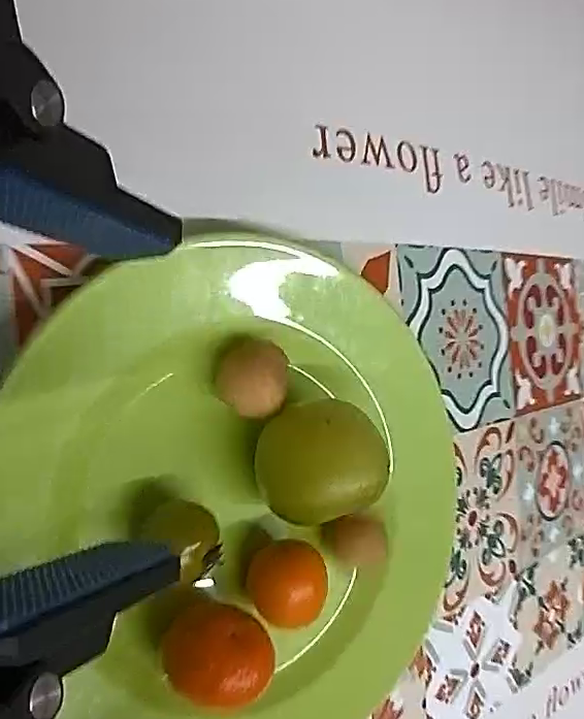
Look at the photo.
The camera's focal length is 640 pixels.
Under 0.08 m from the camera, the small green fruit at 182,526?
no

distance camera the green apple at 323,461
0.214 m

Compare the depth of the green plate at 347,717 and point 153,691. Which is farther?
the green plate at 347,717

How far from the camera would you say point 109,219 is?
0.101 m

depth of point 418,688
0.308 m

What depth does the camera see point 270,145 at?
0.261 m

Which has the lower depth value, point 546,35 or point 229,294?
point 229,294

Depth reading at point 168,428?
0.223 m

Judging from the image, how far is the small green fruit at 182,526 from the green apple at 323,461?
0.053 m

